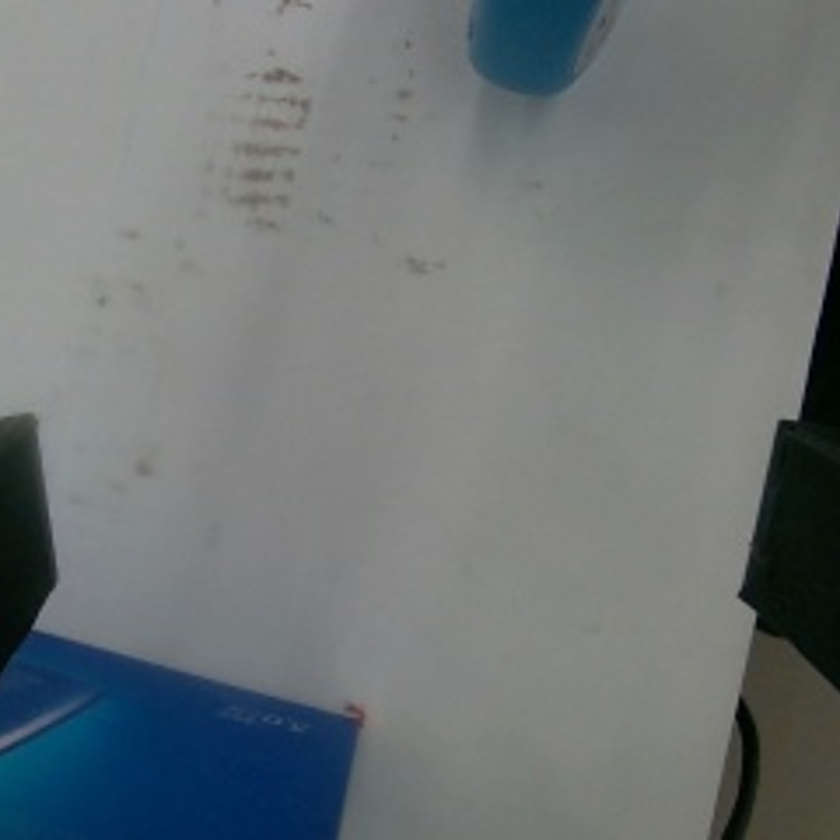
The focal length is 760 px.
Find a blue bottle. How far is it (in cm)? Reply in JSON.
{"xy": [537, 40], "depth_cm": 24.7}
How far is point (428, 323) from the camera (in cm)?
31.8
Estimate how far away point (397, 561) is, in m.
0.31
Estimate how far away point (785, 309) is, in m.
0.30
